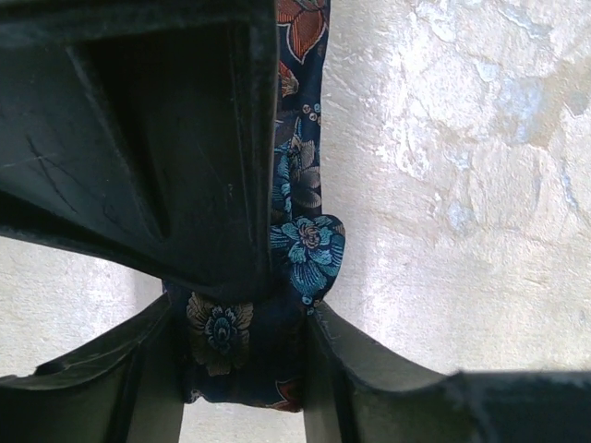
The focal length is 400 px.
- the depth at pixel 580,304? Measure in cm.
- around 17.7 centimetres
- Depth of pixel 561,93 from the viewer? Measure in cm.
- around 15.4 centimetres
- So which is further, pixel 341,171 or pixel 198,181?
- pixel 341,171
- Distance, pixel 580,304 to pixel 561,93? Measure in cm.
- around 8.8 centimetres
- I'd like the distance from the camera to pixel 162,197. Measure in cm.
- around 7.4 centimetres
